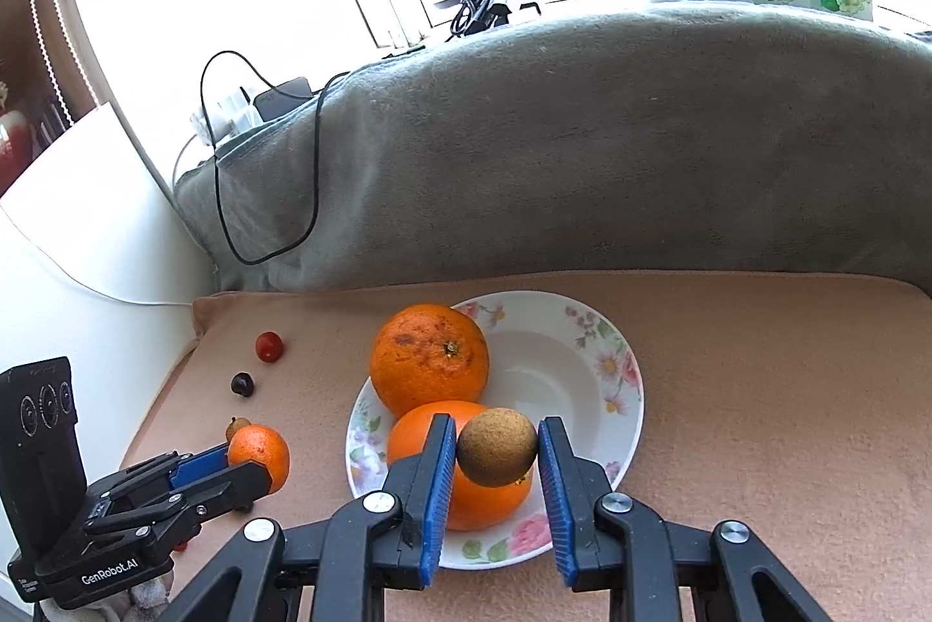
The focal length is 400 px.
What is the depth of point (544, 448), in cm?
10.4
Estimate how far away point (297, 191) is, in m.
0.298
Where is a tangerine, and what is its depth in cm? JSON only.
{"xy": [430, 352], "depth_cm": 21.5}
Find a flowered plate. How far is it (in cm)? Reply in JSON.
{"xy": [558, 357], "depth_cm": 24.4}
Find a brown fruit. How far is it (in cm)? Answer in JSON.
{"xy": [497, 444], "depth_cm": 11.4}
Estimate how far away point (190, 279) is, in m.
0.455
